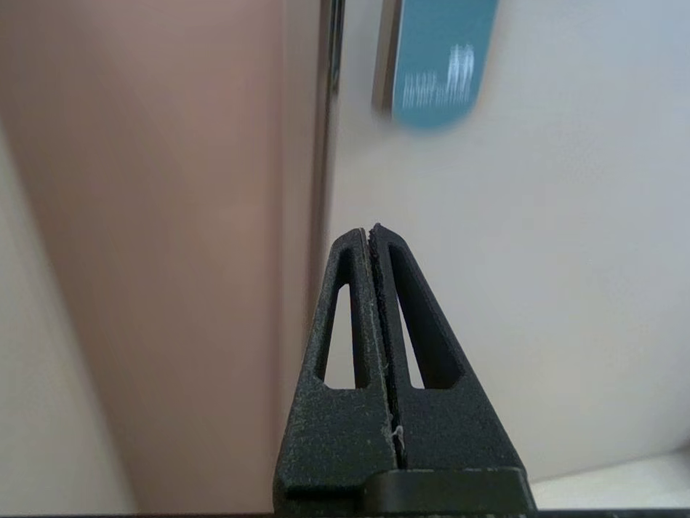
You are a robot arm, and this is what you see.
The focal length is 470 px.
1. Which is further off, the spot at pixel (515, 185) or the sign at pixel (440, 66)?
the spot at pixel (515, 185)
2. The spot at pixel (273, 250) is how far from the camera? Report lengths in cm.
58.7 cm
3. Report the depth value at the spot at pixel (233, 483). Report lengths in cm.
85.7 cm
4. Distance of the spot at pixel (646, 331) from the lens? Report lengths in cm.
78.9 cm
5. Which sits closer to the camera, the spot at pixel (154, 484) or the spot at pixel (75, 68), in this frame?
the spot at pixel (75, 68)
